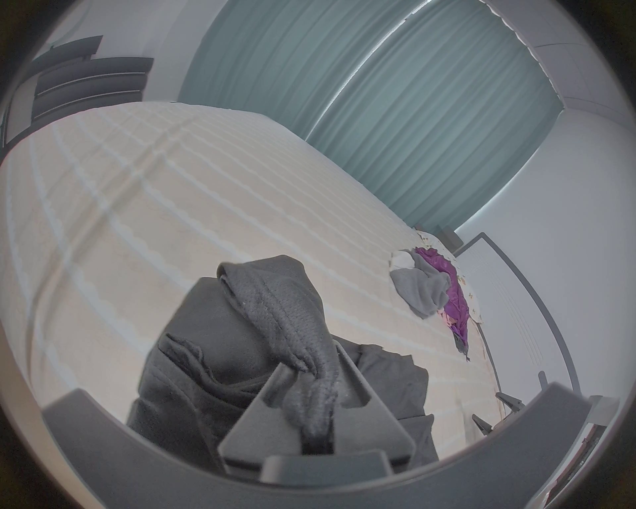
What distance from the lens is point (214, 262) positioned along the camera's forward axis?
7.59 inches

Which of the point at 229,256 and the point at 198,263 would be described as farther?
the point at 229,256

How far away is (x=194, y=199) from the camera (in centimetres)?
22.9

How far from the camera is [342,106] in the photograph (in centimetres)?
110.3

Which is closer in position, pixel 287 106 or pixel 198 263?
pixel 198 263

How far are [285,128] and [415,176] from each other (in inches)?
44.74

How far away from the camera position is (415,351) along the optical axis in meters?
0.32

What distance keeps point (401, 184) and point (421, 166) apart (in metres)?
0.23

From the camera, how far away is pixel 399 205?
4.902 feet

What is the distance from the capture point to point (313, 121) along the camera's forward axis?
3.981ft

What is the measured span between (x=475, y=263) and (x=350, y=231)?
130.8 cm

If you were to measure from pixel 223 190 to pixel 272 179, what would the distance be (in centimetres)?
16.1

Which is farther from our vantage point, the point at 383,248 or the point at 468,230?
the point at 468,230

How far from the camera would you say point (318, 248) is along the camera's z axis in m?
0.34

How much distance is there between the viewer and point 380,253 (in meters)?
0.52

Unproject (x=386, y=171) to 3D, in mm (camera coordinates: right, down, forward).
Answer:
(599, -718, 1338)

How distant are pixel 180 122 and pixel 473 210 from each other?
2.18 meters

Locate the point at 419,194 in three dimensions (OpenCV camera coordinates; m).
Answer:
(0.936, -0.553, 1.381)

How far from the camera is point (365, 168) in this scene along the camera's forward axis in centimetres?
136.6

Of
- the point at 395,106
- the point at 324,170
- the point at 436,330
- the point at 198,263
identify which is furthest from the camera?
the point at 395,106

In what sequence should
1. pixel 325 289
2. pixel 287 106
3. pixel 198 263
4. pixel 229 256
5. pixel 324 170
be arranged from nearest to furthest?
pixel 198 263 < pixel 229 256 < pixel 325 289 < pixel 324 170 < pixel 287 106

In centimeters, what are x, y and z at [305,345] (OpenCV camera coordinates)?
(-0.5, 4.0, 7.0)

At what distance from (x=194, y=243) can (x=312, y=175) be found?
0.54 m
